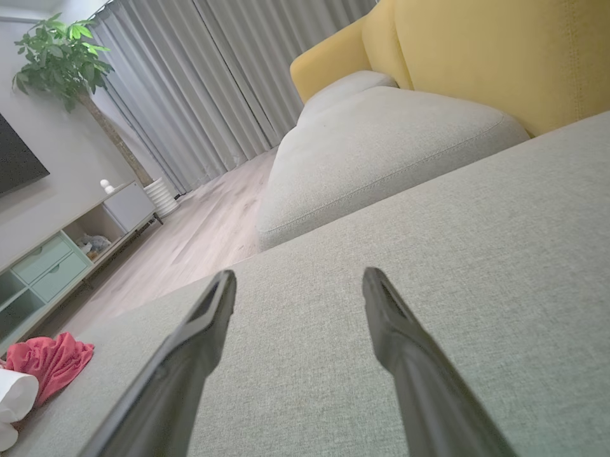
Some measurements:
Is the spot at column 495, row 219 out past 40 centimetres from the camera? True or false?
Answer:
False
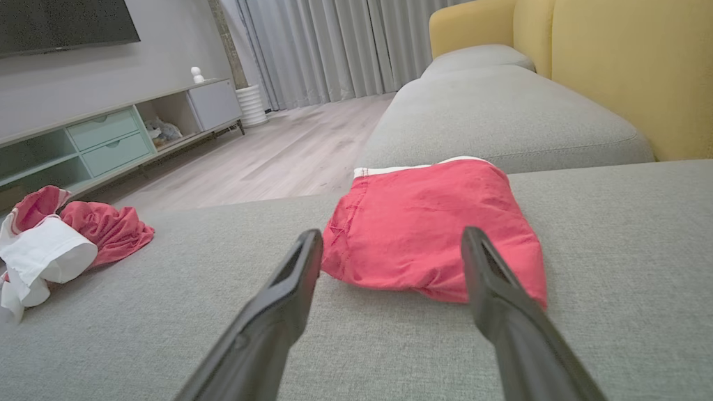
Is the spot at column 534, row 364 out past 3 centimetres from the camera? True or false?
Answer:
True
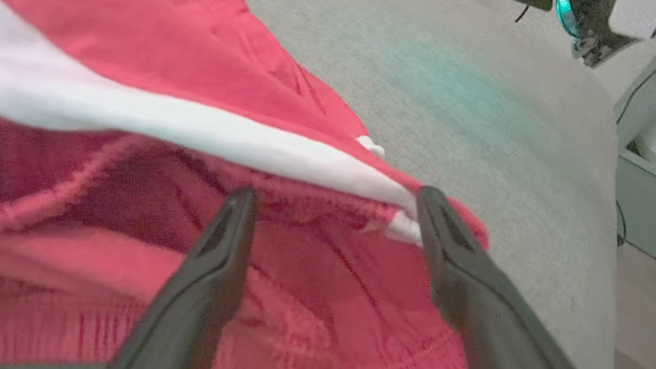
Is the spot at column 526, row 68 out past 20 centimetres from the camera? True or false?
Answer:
True
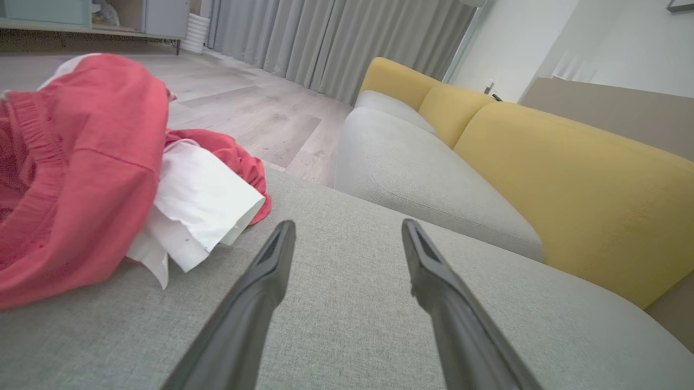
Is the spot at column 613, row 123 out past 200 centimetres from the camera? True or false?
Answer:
False
